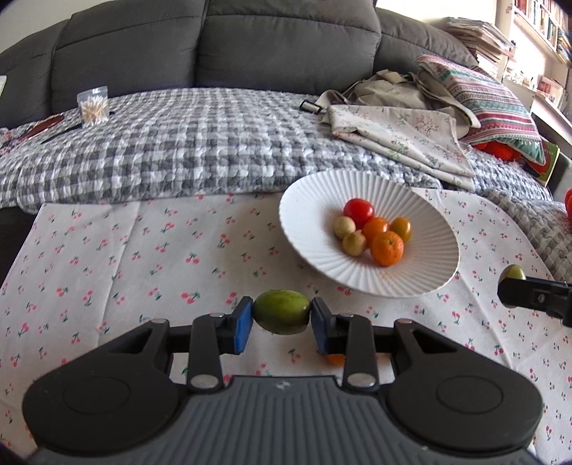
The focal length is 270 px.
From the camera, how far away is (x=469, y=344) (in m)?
0.21

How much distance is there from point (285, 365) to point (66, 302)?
0.23 meters

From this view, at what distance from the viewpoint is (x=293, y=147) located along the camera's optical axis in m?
0.39

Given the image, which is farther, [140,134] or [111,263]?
[140,134]

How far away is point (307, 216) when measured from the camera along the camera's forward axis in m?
0.31

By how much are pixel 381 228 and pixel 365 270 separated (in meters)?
0.06

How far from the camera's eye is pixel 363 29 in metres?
0.66

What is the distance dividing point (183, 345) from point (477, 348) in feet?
0.93

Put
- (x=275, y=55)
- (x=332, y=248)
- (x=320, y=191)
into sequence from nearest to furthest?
1. (x=332, y=248)
2. (x=320, y=191)
3. (x=275, y=55)

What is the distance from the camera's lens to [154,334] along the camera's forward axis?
0.08m

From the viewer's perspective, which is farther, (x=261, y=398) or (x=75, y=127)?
(x=75, y=127)

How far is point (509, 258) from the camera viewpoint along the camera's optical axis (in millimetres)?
301

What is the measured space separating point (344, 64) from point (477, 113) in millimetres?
434

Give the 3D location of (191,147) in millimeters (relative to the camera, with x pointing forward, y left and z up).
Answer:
(356, 132, 136)

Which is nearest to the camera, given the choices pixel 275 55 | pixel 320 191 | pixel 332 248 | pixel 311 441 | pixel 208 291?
pixel 311 441

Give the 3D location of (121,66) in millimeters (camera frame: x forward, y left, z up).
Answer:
(609, 523, 566)

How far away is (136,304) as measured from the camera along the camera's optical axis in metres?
0.23

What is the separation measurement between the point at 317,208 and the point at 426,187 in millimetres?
214

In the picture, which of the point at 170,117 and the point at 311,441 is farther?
the point at 170,117

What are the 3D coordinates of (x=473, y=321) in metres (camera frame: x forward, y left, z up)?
(0.236, -0.218, -0.092)

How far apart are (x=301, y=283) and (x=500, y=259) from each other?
0.32m

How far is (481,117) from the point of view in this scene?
1.588 ft

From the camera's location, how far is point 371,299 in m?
0.26
